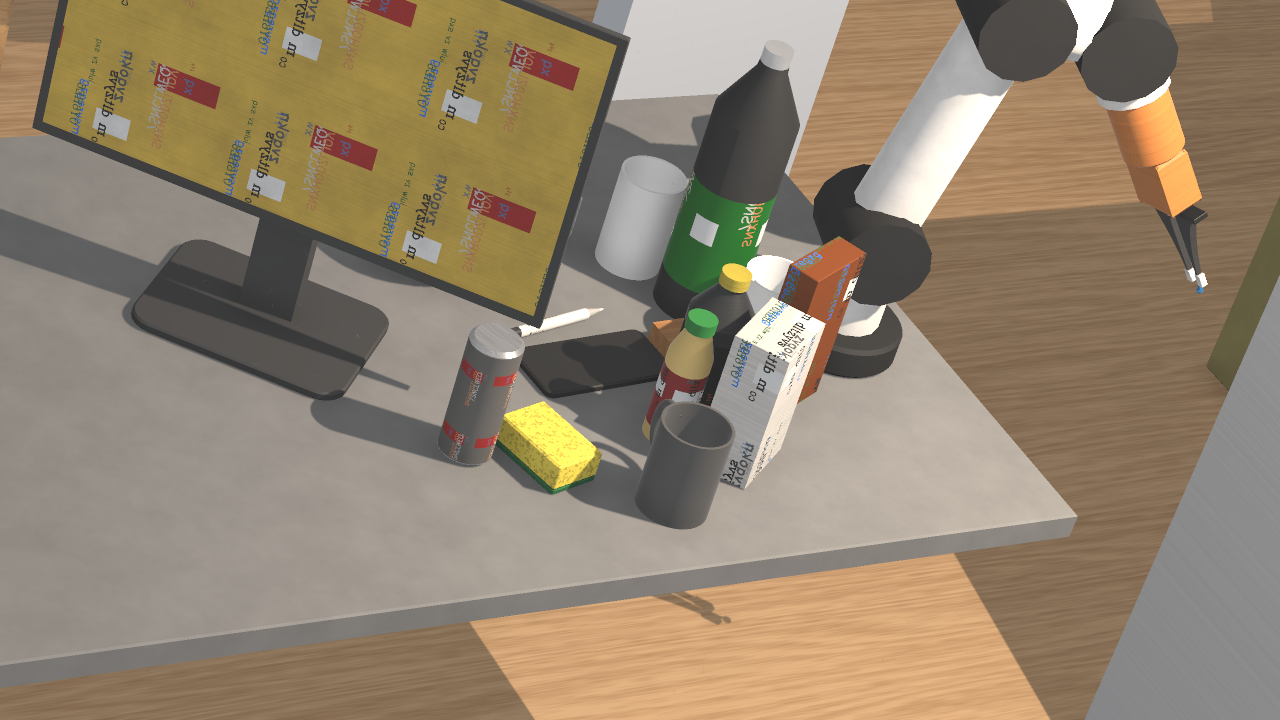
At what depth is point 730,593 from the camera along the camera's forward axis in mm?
4728

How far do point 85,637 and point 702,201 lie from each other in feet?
2.85

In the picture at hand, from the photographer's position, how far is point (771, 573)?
3632 mm

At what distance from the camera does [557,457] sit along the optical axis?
359.5 centimetres

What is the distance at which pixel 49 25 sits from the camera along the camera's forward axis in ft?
17.61

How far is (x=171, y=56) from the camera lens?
3.58 meters

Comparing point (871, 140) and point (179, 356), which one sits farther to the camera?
point (871, 140)

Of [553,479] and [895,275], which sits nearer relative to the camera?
[553,479]

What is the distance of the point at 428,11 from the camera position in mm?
3476

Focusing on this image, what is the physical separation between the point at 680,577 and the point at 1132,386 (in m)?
1.91

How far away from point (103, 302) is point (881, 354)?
0.79m

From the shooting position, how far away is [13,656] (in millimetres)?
3221

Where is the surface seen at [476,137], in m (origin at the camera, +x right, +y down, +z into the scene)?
(-0.150, -0.204, 3.528)

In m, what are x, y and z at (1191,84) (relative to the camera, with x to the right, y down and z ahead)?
(0.880, -0.439, 6.132)

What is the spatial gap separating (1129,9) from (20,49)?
6.680ft

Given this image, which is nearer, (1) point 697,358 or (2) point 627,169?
(1) point 697,358

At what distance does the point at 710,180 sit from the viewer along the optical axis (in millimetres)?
3813
